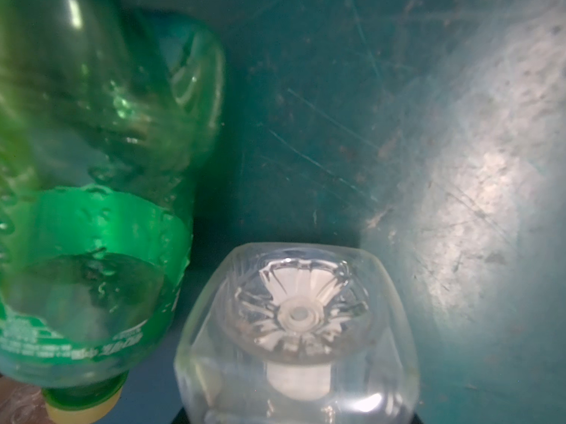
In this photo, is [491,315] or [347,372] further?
[491,315]

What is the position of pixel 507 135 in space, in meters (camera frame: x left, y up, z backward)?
(-0.072, 0.023, -0.081)

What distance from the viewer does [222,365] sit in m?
0.069

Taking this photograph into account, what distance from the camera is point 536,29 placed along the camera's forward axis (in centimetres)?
7.5

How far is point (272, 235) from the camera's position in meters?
0.107

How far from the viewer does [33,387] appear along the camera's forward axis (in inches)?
4.86

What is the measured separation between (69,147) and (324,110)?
0.243ft

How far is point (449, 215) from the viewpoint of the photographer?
91 mm

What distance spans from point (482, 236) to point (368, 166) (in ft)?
0.156

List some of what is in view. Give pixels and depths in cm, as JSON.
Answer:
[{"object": "green bottle", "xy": [68, 178], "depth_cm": 6.1}]

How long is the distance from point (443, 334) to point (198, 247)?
112mm

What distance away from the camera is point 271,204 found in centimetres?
10.4

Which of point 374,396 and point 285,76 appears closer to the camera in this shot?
point 374,396

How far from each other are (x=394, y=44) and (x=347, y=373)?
0.095 m

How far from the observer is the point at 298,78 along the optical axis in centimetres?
9.3

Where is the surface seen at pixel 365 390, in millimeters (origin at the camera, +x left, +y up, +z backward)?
(-23, -46, -66)

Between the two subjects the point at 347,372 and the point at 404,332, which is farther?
the point at 404,332

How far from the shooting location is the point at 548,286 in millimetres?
88
